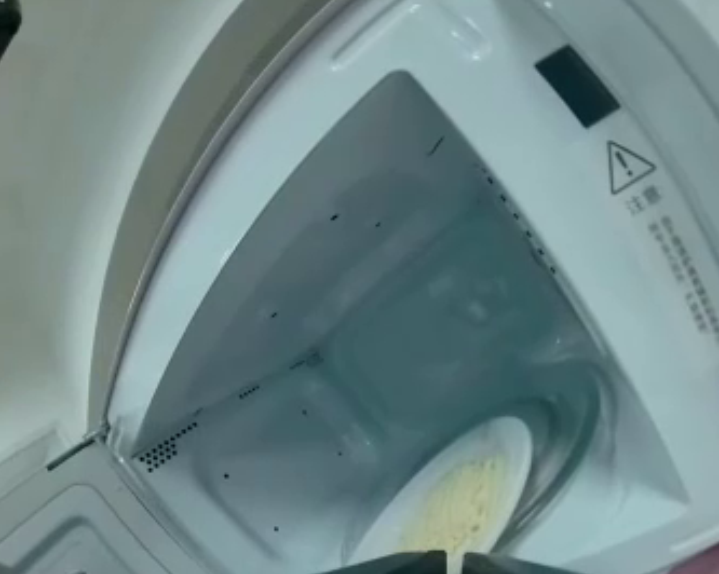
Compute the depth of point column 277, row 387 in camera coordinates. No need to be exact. 15 inches
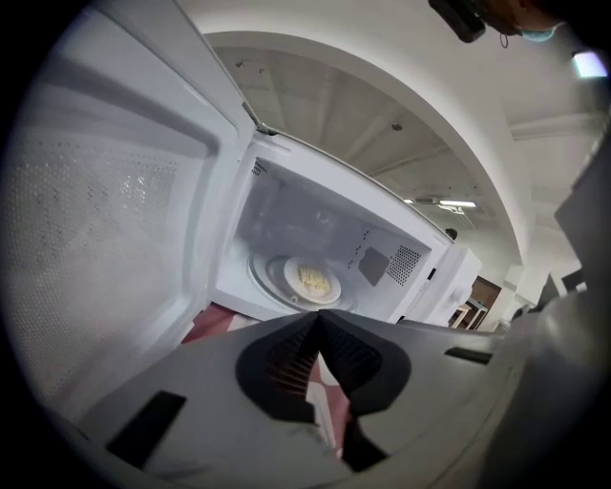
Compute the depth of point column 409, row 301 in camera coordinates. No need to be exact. 8 inches
